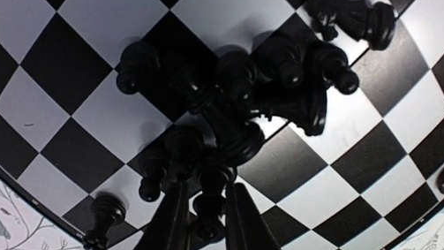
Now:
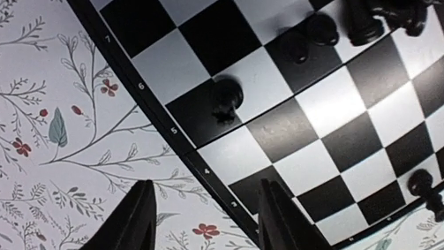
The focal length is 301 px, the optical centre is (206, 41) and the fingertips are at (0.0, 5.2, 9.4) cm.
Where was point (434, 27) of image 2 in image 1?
[356, 99]
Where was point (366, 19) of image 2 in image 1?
[237, 133]
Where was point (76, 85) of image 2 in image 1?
out of view
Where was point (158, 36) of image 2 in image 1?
[28, 161]
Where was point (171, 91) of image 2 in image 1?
[61, 206]
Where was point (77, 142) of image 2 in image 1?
[18, 235]
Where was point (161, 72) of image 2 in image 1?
[45, 192]
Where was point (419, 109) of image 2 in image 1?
[350, 188]
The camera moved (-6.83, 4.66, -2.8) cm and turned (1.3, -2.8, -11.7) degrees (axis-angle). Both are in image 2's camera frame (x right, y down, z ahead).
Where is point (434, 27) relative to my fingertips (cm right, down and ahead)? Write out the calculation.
Same point in image 1: (356, 99)
Lens distortion: too large to triangulate
Depth by eye ~ 13.7 cm
Right of the camera ~ 12.9 cm
Down from the camera ~ -0.8 cm
Offset = (right, down, depth) - fingertips = (12.9, -0.8, 13.7) - (0.0, 5.2, 9.4) = (12.9, -6.0, 4.3) cm
Would closing now pinch that exact spot? no
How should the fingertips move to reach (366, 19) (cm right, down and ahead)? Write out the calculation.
Same point in image 1: (237, 133)
Lens distortion: too large to triangulate
Depth by eye ~ 12.7 cm
Right of the camera ~ 7.5 cm
Down from the camera ~ -1.0 cm
Offset = (right, down, depth) - fingertips = (7.5, -1.0, 12.7) - (0.0, 5.2, 9.4) = (7.5, -6.2, 3.3) cm
Would closing now pinch that exact spot? no
